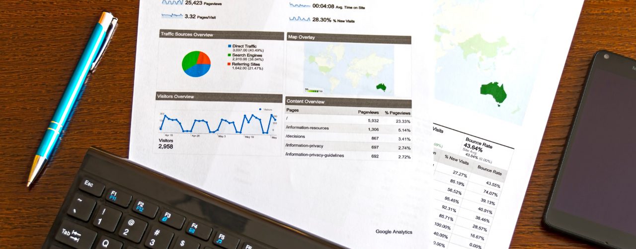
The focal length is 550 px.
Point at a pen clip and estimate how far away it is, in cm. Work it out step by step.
Position in the image: (105, 43)
Opposite edges: (91, 72), (116, 18)
Apparent size = sqrt((116 - 91)**2 + (72 - 18)**2) = 60 px
Physical size ~ 4.3 cm
Distance = focal length * physical size / apparent size = 550 * 4.3 / 60 = 39.4 cm
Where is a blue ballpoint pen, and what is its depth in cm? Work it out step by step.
Position in the image: (74, 91)
Opposite edges: (27, 186), (111, 14)
Apparent size = sqrt((111 - 27)**2 + (186 - 14)**2) = 191 px
Physical size ~ 13.5 cm
Distance = focal length * physical size / apparent size = 550 * 13.5 / 191 = 38.9 cm
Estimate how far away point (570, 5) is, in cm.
42.1
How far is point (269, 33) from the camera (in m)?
0.410
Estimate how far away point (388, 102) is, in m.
0.407
